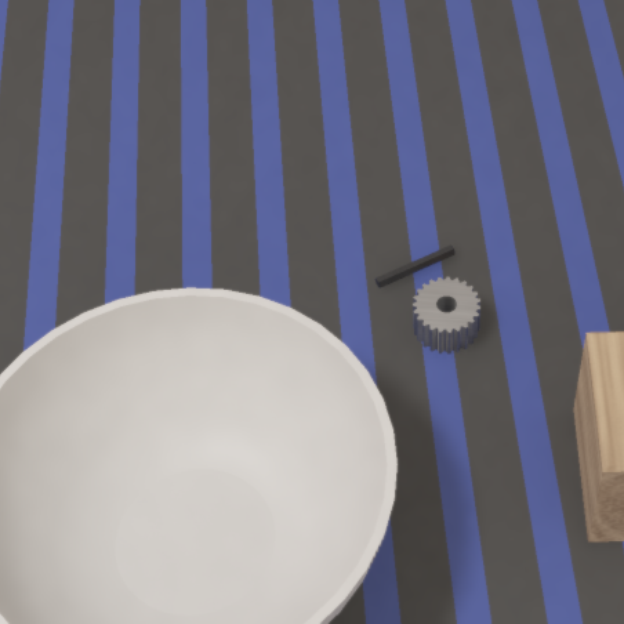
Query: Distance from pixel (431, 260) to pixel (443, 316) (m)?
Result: About 0.03 m.
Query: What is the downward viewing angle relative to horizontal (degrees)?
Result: About 55 degrees.
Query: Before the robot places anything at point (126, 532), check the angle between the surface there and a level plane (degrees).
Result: About 0 degrees.
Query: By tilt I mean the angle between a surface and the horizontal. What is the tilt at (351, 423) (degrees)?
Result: About 67 degrees.
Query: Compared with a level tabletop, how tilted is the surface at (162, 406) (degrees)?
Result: About 49 degrees.
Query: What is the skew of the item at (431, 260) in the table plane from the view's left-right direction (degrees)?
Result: About 26 degrees.
